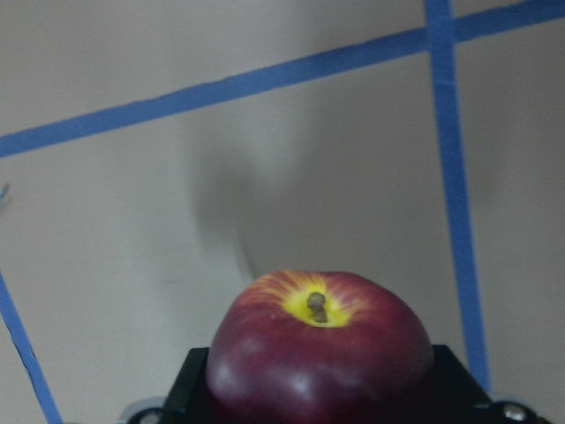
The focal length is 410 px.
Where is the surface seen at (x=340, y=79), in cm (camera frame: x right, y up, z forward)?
(2.4, 5.9, 17.9)

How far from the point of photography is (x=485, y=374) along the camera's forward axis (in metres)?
0.211

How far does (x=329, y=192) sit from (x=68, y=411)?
19.8 cm

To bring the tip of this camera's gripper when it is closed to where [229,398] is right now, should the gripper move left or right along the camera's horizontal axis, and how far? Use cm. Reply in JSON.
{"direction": "left", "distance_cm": 2.8}

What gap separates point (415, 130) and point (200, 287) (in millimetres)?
129

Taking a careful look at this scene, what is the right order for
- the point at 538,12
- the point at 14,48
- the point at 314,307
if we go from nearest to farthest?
the point at 314,307
the point at 538,12
the point at 14,48

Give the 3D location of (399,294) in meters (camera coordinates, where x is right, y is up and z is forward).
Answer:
(0.057, -0.040, 0.203)

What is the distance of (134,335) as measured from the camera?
0.220 metres

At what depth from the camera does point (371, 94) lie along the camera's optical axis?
17.9cm

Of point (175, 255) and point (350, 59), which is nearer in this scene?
point (350, 59)

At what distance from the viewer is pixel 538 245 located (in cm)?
19.1

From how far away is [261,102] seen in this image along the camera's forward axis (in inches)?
7.24

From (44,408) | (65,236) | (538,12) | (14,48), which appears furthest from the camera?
(44,408)

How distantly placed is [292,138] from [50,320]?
0.163 m

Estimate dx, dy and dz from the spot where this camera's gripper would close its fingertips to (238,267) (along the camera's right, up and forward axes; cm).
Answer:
(-3.6, 3.1, 4.6)

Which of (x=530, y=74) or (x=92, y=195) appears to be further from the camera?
(x=92, y=195)

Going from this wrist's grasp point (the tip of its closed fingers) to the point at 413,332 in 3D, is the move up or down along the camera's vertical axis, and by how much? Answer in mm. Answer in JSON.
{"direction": "up", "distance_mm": 21}

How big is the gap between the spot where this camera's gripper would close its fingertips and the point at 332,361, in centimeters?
5.3

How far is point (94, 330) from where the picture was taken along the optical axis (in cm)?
22.1

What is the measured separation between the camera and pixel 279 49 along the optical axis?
17.7 centimetres

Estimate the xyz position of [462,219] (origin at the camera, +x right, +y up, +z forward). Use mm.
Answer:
(82, -3, 190)

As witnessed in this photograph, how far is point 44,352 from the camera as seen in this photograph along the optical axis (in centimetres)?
22.7

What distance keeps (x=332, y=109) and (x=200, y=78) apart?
60mm

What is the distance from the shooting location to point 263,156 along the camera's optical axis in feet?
0.624

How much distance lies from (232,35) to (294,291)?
11.4cm

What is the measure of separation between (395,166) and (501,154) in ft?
0.152

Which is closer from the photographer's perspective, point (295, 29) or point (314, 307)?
point (314, 307)
